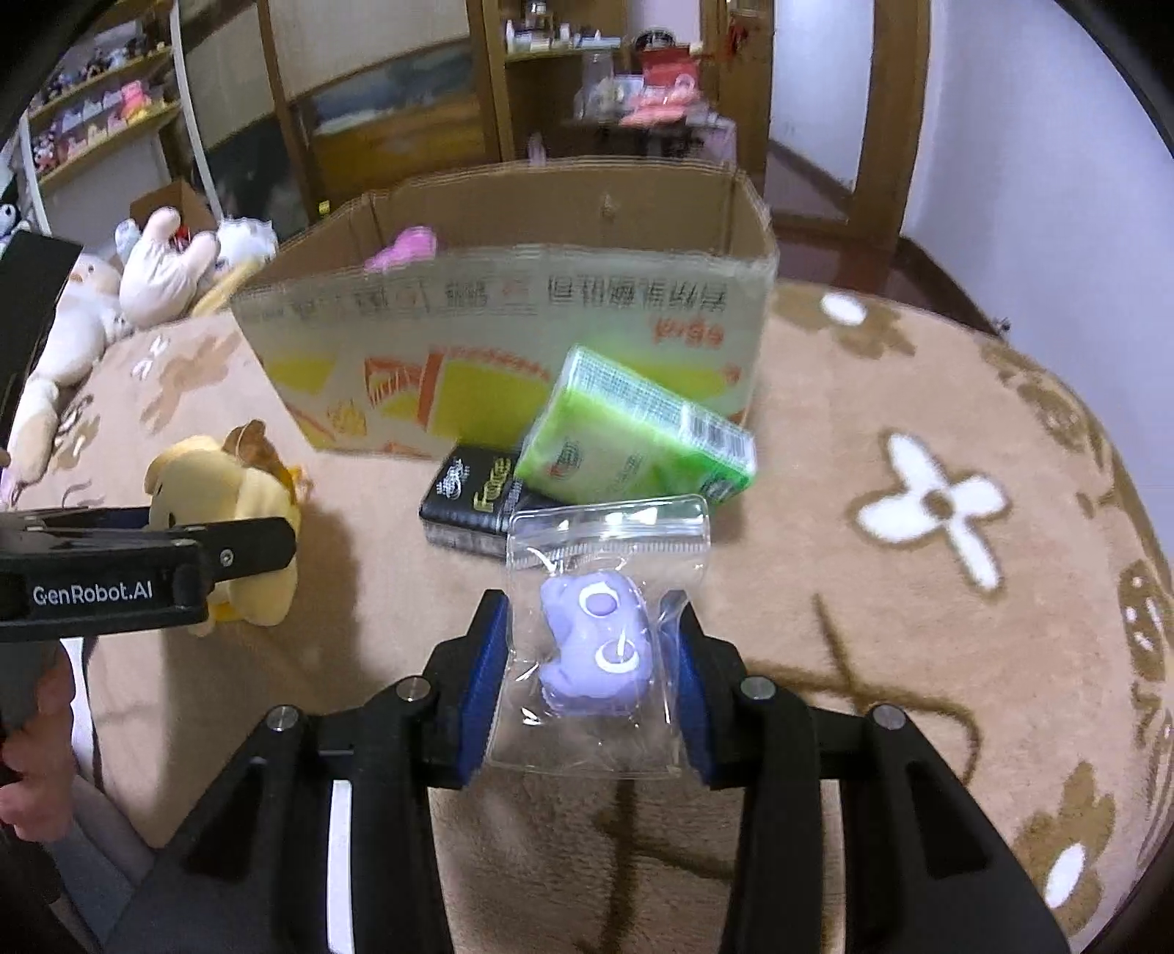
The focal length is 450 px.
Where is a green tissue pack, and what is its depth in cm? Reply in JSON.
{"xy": [613, 435], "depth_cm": 14.5}
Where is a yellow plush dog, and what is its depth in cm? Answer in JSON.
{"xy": [202, 481], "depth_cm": 12.2}
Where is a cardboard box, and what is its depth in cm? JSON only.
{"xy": [646, 263], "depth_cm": 12.2}
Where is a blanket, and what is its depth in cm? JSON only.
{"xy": [943, 544], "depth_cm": 16.5}
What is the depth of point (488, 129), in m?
0.908
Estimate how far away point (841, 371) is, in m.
0.243
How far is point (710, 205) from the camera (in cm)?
21.6
